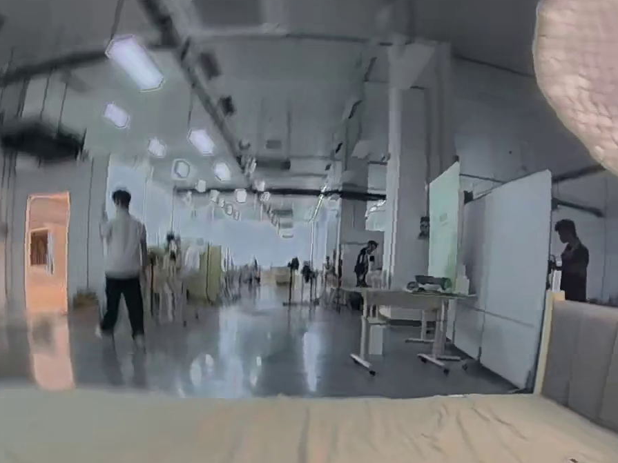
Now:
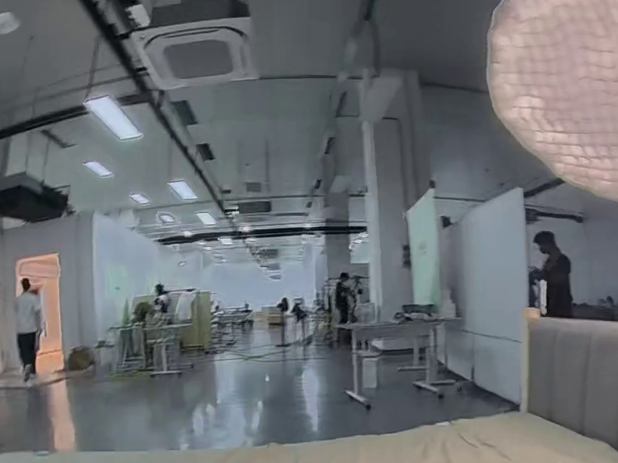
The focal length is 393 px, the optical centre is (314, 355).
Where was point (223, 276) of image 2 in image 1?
[234, 231]
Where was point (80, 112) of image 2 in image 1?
[101, 57]
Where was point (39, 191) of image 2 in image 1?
[55, 136]
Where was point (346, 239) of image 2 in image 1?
[363, 205]
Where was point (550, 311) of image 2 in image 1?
[571, 297]
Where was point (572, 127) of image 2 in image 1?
[617, 113]
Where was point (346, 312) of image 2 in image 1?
[363, 276]
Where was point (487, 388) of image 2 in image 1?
[492, 369]
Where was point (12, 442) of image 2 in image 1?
[9, 377]
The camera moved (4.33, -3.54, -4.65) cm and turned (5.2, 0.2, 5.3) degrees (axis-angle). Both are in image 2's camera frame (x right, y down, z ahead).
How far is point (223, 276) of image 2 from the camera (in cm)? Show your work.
Same point in image 1: (234, 231)
Lens distortion: too large to triangulate
Depth ≈ 732.3 cm
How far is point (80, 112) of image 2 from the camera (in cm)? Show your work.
Same point in image 1: (101, 57)
Lens distortion: too large to triangulate
Depth ≈ 383.3 cm
